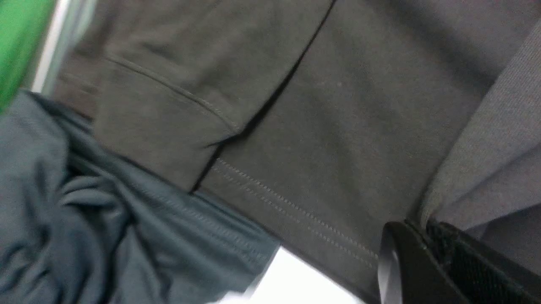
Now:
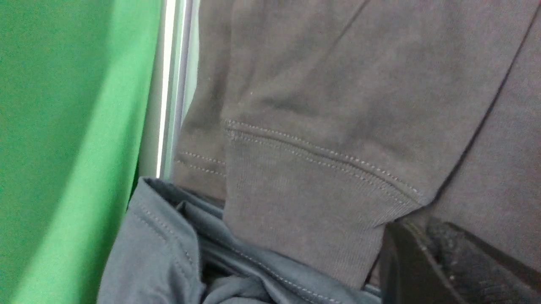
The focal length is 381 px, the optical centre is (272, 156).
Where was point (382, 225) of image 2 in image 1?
[211, 146]
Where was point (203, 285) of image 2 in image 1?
[65, 174]
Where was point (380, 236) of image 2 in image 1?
[209, 154]
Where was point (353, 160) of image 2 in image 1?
[201, 100]
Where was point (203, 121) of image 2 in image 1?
[88, 50]
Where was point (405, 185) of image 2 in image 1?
[231, 121]
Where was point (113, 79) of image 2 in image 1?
out of view
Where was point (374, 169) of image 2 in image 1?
[214, 109]
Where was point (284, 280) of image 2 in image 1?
[133, 183]
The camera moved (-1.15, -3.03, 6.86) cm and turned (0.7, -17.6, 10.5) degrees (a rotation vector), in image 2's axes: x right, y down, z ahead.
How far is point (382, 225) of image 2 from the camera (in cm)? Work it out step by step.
In image 1: (211, 146)
Lens distortion: small
With the camera's turn undone = (211, 146) rotated by (-0.7, 17.6, -10.5) degrees = (328, 151)
Disparity in y = 151 - 225 = -74 px
Pixels from centre = 151 - 156 = -5 px
Depth = (focal length * move down - pixels from centre * move ahead) / disparity = (381 * (-3.03) - (-5) * 6.86) / (-74) = (-1154.43 - (-34.3)) / (-74) = -1120.13 / (-74) = 15.1 cm
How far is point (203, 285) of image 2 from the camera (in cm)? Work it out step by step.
In image 1: (65, 174)
Lens distortion: small
With the camera's turn undone = (65, 174) rotated by (-0.7, 17.6, -10.5) degrees = (204, 200)
Disparity in y = 200 - 285 = -85 px
Pixels from centre = 200 - 156 = 44 px
Depth = (focal length * move down - pixels from centre * move ahead) / disparity = (381 * (-3.03) - 44 * 6.86) / (-85) = (-1154.43 - 301.84) / (-85) = -1456.27 / (-85) = 17.1 cm
